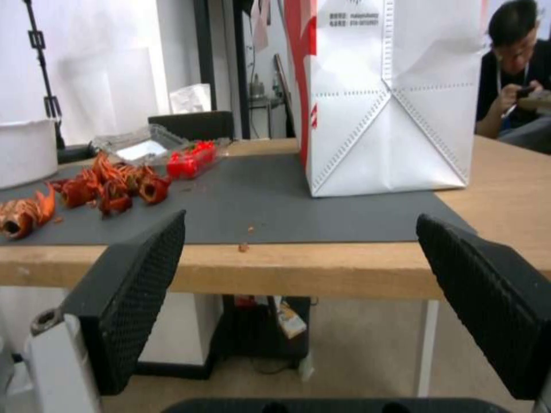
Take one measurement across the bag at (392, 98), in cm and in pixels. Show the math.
True size ≈ 18.9 cm
Edge pixels: (307, 98), (477, 98)
Apparent size = 477 - 307 = 170 px
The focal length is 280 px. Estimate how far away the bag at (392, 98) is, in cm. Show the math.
Distance = focal length · true size / apparent size = 280 · 18.9 / 170 = 31.1 cm
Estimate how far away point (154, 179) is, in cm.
37.8
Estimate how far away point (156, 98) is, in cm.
84.6
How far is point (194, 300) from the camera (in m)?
1.093
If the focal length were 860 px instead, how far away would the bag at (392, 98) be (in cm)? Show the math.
Distance = focal length · true size / apparent size = 860 · 18.9 / 170 = 95.6 cm
